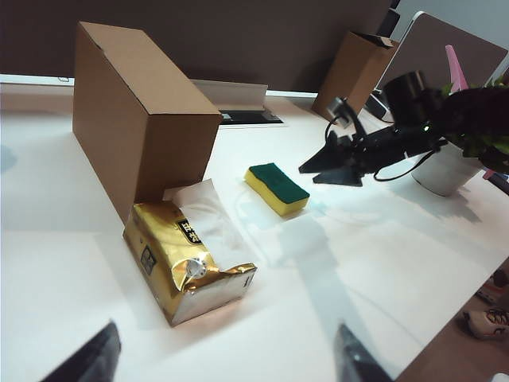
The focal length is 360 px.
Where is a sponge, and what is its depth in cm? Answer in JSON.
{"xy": [277, 189], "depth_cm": 62.0}
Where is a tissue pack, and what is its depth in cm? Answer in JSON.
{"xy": [187, 258], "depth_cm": 38.0}
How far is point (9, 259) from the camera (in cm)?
37.5
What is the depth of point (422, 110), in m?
0.508
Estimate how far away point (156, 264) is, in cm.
38.7
